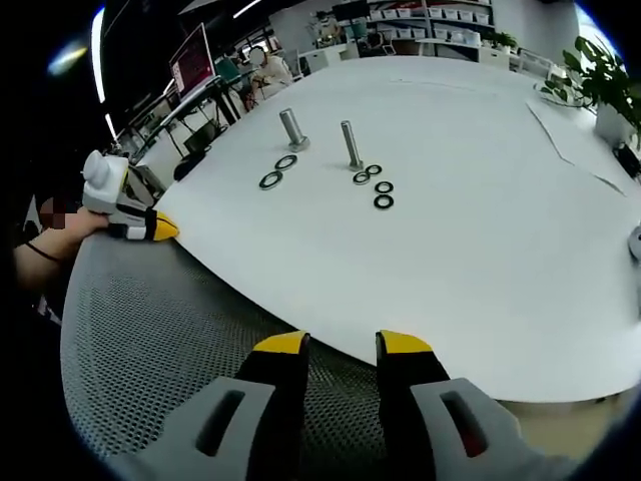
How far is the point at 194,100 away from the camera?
513 mm

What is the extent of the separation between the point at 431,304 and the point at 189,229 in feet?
1.08

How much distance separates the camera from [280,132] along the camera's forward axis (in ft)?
1.23

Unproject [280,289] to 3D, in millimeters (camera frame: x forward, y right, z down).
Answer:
(174, -43, 42)

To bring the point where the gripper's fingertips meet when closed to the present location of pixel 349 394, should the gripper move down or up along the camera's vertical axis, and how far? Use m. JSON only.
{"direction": "down", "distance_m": 0.045}

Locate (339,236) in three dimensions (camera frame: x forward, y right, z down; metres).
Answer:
(0.188, 0.007, -0.003)

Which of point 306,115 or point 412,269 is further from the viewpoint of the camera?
point 306,115

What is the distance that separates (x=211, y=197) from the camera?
1.003 feet

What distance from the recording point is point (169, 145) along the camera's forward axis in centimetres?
167.4

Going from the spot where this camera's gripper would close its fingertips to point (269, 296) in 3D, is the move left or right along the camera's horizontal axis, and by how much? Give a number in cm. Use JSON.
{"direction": "left", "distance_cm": 6.4}

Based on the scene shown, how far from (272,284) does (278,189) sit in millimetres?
128

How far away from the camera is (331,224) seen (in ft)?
0.65

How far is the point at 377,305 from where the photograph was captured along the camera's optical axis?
144 millimetres

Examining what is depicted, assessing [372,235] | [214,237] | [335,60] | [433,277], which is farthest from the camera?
[335,60]

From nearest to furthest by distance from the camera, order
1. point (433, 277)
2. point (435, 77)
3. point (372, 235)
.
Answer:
point (433, 277) < point (372, 235) < point (435, 77)

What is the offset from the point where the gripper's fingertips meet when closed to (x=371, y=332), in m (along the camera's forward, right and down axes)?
(0.006, 0.016, 0.008)

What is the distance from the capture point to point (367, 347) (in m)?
0.13

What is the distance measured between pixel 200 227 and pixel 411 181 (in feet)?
0.93

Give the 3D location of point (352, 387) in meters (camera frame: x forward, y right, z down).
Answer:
(0.114, 0.014, 0.097)

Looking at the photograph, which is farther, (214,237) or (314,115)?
(314,115)

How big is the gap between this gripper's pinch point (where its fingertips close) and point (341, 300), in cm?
2.9

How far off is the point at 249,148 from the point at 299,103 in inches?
8.53

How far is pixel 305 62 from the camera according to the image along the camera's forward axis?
8.273ft

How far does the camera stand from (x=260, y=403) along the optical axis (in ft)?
0.16

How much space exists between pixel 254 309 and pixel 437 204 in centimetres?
19.2

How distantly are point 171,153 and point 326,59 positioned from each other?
8.584 feet

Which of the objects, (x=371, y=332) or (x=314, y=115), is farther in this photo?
(x=314, y=115)
